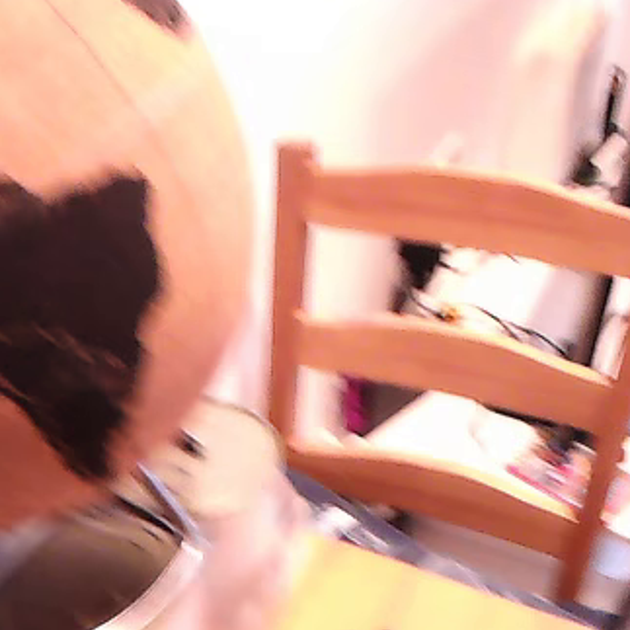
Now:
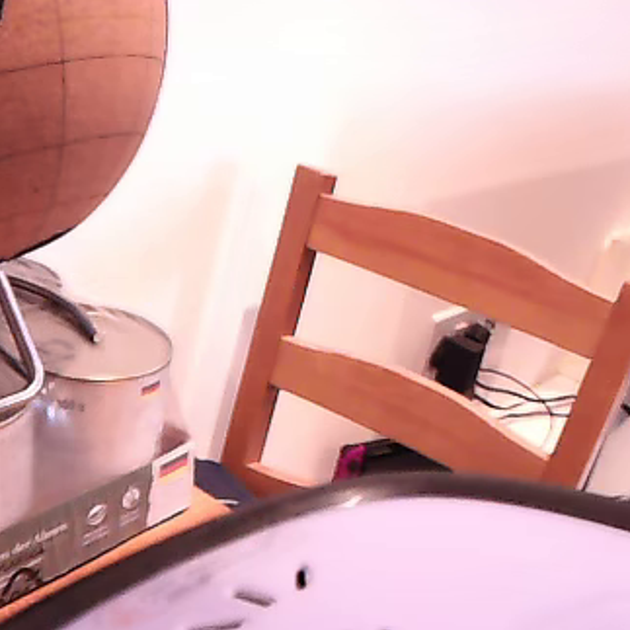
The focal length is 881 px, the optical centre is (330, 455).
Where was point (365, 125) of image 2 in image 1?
[306, 51]
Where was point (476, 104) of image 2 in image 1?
out of view
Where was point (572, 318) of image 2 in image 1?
[610, 245]
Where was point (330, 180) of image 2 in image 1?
[313, 148]
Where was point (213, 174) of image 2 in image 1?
hidden
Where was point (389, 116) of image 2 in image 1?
[324, 30]
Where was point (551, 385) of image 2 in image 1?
hidden
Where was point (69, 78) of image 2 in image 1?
[222, 308]
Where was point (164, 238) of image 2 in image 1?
hidden
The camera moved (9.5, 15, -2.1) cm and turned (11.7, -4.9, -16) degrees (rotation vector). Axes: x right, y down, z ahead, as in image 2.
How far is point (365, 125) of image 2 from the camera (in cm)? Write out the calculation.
Same point in image 1: (306, 51)
Lens distortion: small
With the camera's turn undone = (306, 51) rotated by (-11.7, 4.9, 16) degrees = (461, 267)
Shift in y = 267 − 125 = 142 px
Pixels from centre = 267 − 455 = -188 px
Depth = (focal length × move down − pixels from centre × move ahead) ÷ shift = (881 × 15 − (-188) × (-2.1)) ÷ 142 = (13215 − 394.8) ÷ 142 = 12820.2 ÷ 142 = 90.3 cm
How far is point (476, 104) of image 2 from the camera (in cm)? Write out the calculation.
Same point in image 1: out of view, so can't triangulate
Depth ≈ 104.0 cm
